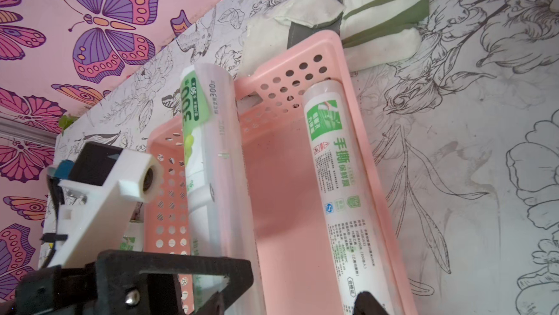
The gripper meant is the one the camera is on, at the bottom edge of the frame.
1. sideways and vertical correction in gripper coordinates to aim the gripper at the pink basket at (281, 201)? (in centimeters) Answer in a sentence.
The alignment correction needed for the pink basket at (281, 201) in the tool frame is 1.2cm to the left and 4.8cm down.
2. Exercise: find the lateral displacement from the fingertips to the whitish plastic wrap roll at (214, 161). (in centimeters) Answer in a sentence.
To be in line with the whitish plastic wrap roll at (214, 161), the fingertips should slide 5.9cm to the left.
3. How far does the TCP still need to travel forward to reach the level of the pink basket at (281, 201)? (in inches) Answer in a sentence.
The fingertips would draw even with the pink basket at (281, 201) after a forward move of 6.4in.
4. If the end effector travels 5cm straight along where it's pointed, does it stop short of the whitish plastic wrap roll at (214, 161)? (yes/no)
Yes.
